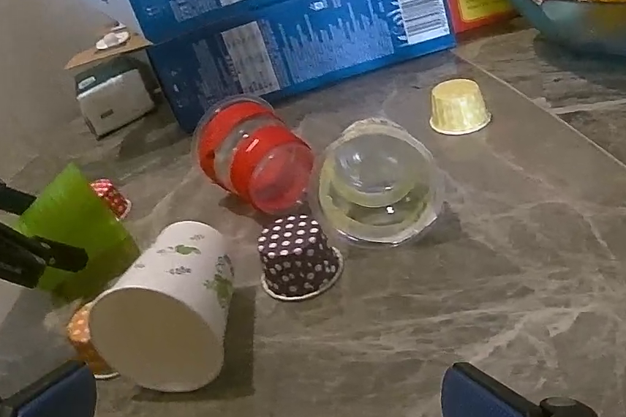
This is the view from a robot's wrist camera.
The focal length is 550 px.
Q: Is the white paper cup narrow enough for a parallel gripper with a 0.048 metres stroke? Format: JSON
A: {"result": false}
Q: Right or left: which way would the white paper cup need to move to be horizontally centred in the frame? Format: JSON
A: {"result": "right"}
